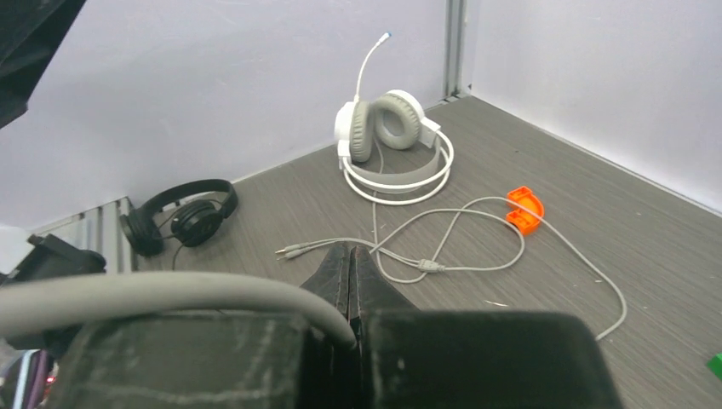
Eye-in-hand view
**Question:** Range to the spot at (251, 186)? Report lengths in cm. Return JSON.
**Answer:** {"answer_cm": 64.9}

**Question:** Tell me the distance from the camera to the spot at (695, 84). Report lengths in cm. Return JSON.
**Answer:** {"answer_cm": 46.8}

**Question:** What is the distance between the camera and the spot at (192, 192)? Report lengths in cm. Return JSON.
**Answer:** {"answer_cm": 63.5}

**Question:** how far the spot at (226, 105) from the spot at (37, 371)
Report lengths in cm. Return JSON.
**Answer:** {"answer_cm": 46.2}

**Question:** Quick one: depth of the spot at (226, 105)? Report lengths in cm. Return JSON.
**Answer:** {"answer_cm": 65.8}

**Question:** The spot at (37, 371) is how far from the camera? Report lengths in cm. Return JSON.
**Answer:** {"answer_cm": 42.0}

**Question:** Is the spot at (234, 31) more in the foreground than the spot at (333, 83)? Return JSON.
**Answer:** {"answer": true}

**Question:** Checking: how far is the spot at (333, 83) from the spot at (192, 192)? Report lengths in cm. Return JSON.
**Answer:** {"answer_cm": 34.0}

